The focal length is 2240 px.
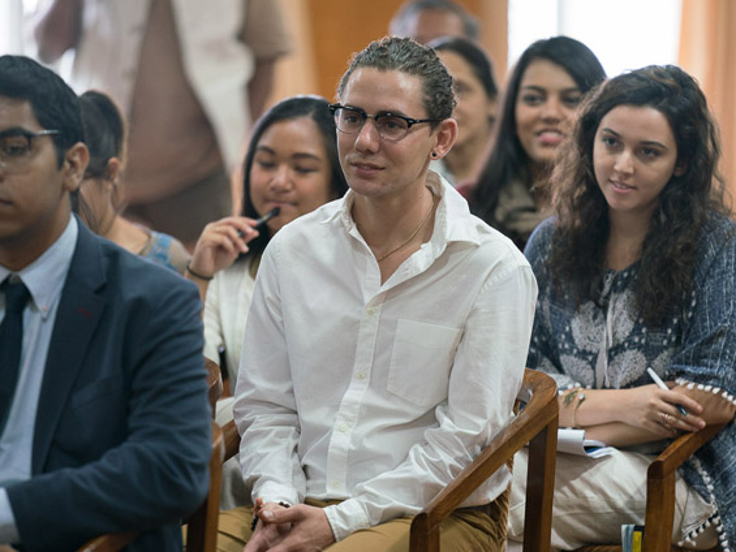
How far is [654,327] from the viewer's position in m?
4.71

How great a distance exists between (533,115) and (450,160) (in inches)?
61.1

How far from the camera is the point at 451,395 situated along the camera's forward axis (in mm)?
3907

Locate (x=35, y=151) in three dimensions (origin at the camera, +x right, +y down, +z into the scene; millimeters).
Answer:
(-436, -163, 2951)

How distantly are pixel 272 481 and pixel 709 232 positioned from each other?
1328 millimetres

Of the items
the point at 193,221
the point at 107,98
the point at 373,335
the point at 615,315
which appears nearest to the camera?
the point at 373,335

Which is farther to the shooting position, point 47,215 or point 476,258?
point 476,258

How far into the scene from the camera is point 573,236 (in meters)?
5.03

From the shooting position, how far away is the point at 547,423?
3.95m

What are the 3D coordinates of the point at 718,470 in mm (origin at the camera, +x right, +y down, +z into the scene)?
(702, 390, 4488)

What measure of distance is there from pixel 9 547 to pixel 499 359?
4.07 ft

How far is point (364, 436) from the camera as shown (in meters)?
3.94

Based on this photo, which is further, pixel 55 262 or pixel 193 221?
pixel 193 221

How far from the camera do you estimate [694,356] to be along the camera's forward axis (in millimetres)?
4535

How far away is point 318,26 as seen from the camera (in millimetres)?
10136

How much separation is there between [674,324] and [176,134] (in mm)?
5072

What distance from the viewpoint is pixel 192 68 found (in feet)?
31.0

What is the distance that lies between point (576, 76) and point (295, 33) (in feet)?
12.1

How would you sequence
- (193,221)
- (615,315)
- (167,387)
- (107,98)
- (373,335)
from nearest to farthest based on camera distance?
(167,387)
(373,335)
(615,315)
(107,98)
(193,221)

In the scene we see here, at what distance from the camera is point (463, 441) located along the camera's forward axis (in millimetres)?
3785

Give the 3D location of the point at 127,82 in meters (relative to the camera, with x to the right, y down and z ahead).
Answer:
(-1.00, -0.80, 9.29)

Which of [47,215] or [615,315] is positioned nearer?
[47,215]

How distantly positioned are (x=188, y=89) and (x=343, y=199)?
5.27 metres
